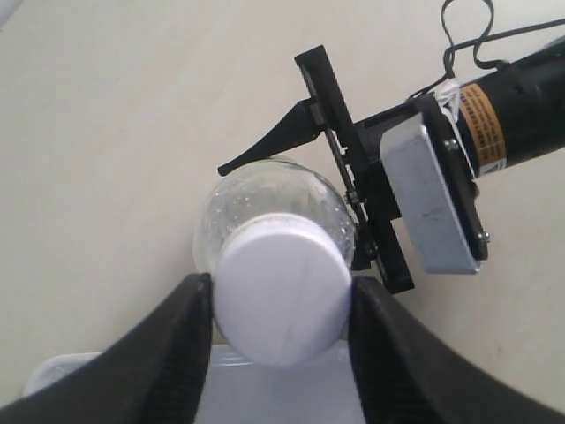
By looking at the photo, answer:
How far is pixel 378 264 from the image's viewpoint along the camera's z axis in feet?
0.926

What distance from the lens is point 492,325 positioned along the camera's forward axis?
1.034ft

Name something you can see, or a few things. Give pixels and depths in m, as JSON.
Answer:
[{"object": "bottle cap", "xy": [282, 286], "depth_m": 0.109}]

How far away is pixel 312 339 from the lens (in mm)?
84

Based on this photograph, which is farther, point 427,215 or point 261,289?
point 427,215

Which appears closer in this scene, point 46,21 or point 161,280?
point 161,280

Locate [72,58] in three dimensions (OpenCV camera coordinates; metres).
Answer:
(-0.172, -0.110, 0.362)

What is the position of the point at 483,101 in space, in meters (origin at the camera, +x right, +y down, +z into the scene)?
(0.110, -0.050, 0.239)

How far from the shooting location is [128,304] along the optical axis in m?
0.320

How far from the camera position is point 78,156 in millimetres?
345

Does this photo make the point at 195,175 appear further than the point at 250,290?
Yes

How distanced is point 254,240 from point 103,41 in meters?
0.322

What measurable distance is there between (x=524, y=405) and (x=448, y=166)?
0.132 m

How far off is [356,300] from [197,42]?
0.306 metres

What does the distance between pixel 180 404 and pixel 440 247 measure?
0.157m

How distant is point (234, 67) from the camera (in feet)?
1.173

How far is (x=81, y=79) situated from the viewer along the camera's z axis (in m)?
0.358

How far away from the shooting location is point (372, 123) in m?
0.250
